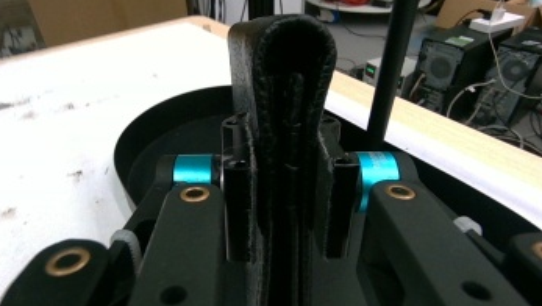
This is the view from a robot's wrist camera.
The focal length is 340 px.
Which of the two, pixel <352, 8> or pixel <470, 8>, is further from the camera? pixel <352, 8>
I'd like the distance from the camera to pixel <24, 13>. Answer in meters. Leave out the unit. 2.00
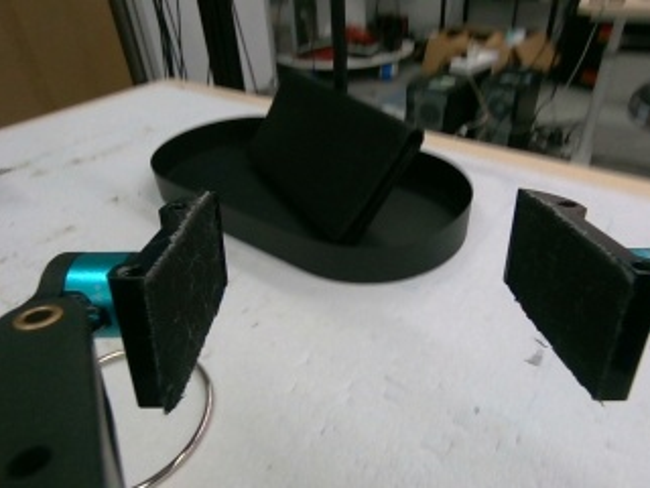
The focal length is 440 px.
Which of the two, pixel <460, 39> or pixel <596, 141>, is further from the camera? pixel <460, 39>
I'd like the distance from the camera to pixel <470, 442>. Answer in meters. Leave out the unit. 0.19
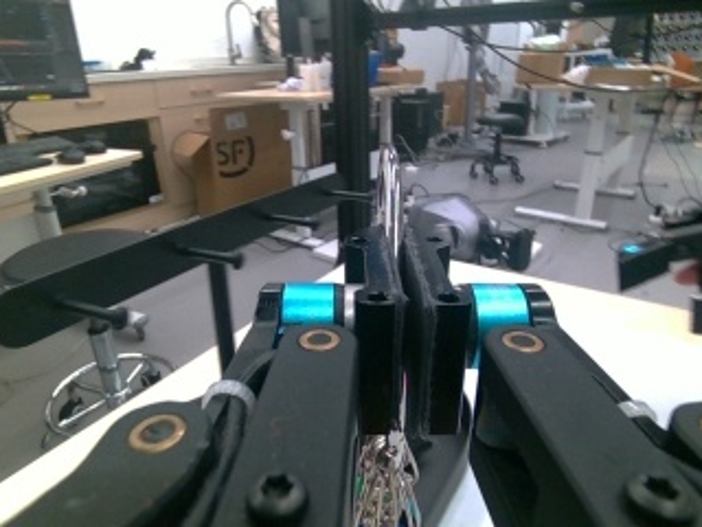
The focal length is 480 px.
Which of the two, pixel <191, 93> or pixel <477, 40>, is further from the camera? pixel <477, 40>
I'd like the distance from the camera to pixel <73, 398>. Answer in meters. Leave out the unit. 1.25
